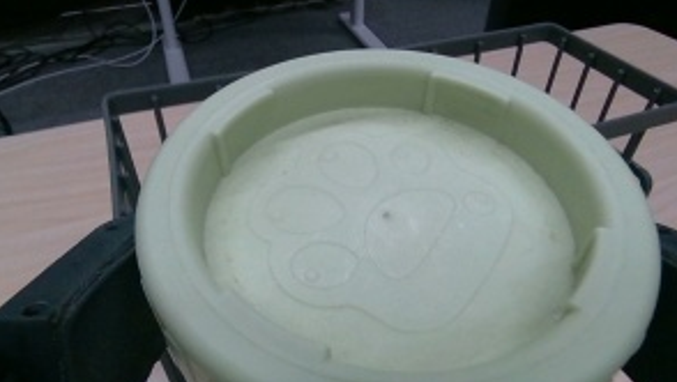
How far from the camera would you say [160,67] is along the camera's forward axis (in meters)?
1.833

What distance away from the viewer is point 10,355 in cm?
5.9

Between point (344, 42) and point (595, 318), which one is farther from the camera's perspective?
point (344, 42)

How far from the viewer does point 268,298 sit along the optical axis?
2.86 inches

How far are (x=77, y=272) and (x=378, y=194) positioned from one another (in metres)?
0.048

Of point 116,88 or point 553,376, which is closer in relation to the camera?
point 553,376

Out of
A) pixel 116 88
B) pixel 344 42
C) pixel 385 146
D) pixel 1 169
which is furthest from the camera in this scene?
pixel 344 42

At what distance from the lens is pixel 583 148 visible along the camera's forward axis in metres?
0.083

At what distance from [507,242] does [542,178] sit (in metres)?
0.017

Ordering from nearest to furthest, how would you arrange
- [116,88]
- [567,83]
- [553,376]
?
[553,376], [567,83], [116,88]

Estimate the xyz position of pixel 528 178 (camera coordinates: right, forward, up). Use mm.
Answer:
(34, 90, 2)

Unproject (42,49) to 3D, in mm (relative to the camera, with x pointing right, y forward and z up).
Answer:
(-1133, 1921, 542)

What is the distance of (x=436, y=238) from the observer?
81mm

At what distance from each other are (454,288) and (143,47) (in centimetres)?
210.5

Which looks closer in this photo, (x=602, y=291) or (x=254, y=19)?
(x=602, y=291)

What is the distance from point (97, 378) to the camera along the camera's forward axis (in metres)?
0.067

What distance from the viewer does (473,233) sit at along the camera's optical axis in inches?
3.21

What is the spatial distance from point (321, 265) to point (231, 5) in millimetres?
2343

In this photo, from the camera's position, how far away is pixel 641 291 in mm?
64

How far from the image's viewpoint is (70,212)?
0.302 meters

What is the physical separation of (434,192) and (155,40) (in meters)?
2.121

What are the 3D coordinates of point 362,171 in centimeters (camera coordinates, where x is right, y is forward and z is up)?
(0.4, 9.0, 0.3)
